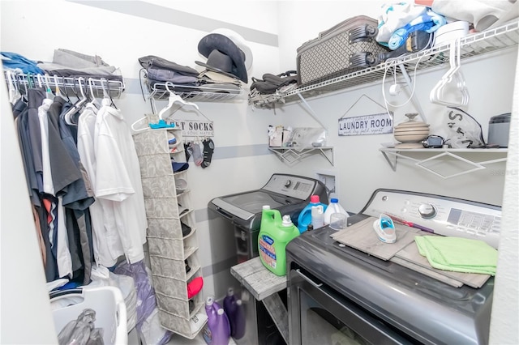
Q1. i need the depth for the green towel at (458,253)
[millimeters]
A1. 917mm.

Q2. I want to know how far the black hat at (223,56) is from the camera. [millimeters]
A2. 1685mm.

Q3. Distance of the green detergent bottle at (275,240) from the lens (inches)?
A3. 50.9in.

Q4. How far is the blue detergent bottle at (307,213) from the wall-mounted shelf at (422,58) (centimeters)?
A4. 92.1cm.

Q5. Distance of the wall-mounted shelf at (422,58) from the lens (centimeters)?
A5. 112.2cm.

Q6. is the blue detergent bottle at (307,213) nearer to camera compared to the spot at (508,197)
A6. No.

